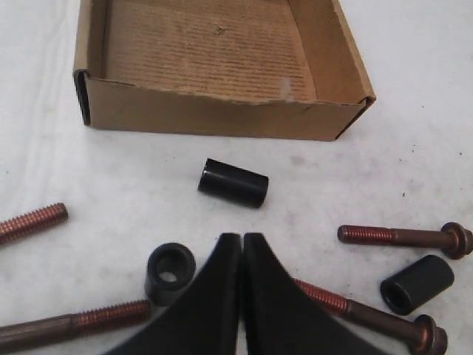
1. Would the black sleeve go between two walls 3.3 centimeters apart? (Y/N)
Y
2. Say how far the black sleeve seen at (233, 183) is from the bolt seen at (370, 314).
8.6 centimeters
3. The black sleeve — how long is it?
3.4 centimeters
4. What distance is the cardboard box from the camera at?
19.7 centimeters
